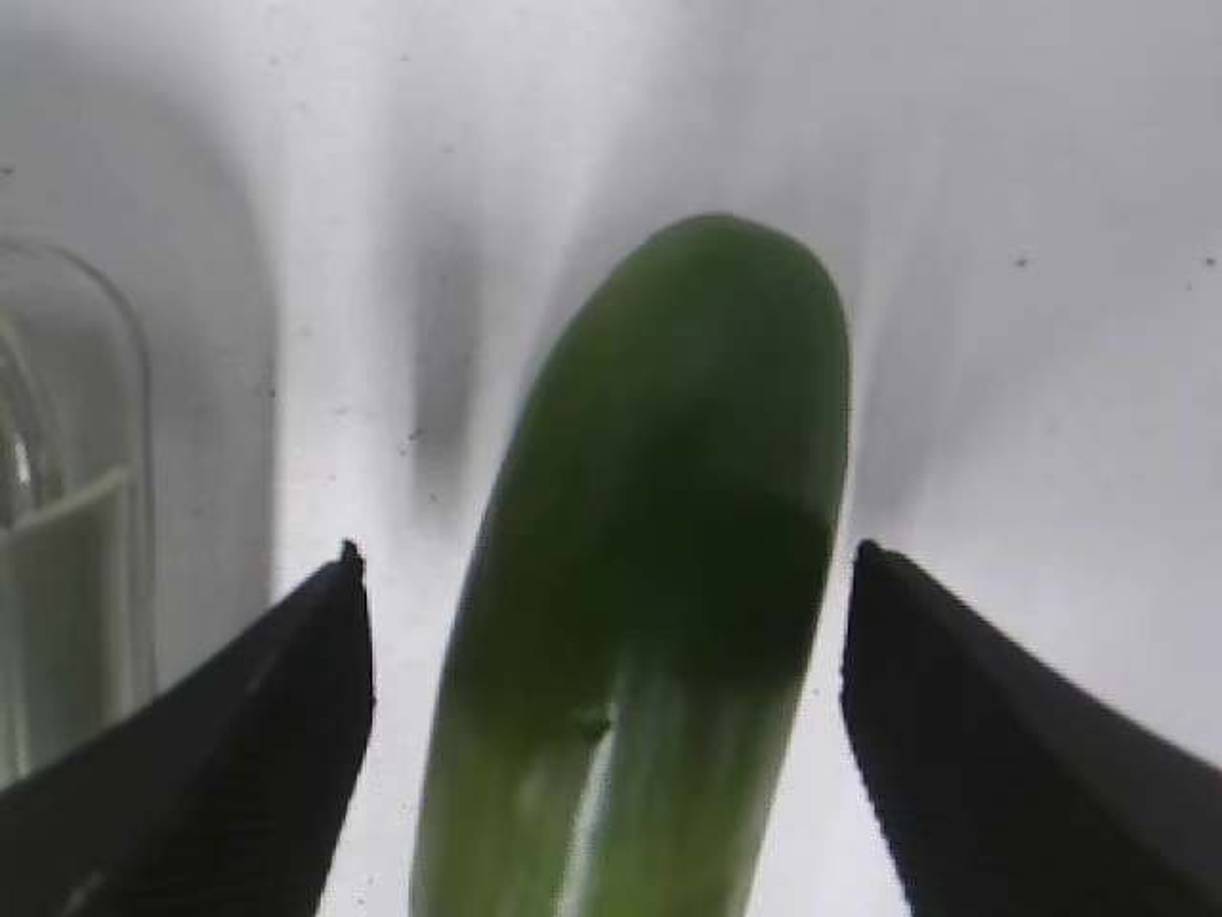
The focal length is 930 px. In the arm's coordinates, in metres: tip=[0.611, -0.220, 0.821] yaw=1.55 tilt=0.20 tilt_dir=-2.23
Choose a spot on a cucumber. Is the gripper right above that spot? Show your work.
Cucumber: at (640, 612)
Going straight down, the gripper lands at: (606, 620)
Error right in the image ≈ 0.005 m
Error up in the image ≈ 0.004 m
Image right, in the arm's axes = (cos(yaw), sin(yaw)) = (cos(1.55), sin(1.55)) = (0.021, 1.000)
Image up, in the arm's axes = (-sin(yaw), cos(yaw)) = (-1.000, 0.021)
Move = error right × image right + error up × image up = 0.005 × (0.021, 1.000) + 0.004 × (-1.000, 0.021) = (-0.004, 0.005) m
New position = tip + move = (0.611, -0.220) + (-0.004, 0.005) = (0.607, -0.215) m
Length of the move = √((-0.004)² + 0.005²) = 0.006 m
Lined up (within 0.02 m)? 0.006 < 0.02, so yes
